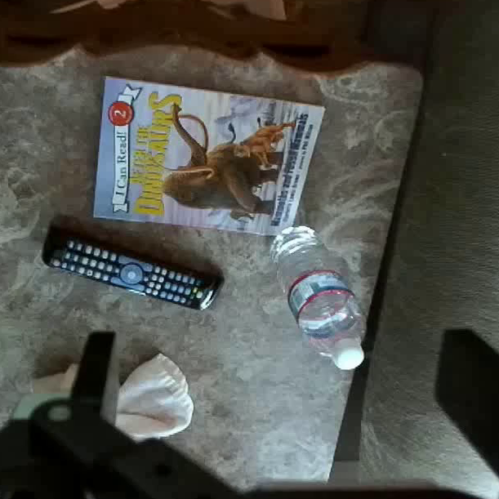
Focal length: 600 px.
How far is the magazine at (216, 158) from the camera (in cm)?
65.2
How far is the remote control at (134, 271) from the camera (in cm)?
68.8
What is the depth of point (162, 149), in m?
0.64
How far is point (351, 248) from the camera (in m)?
0.71
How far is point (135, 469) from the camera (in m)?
0.09
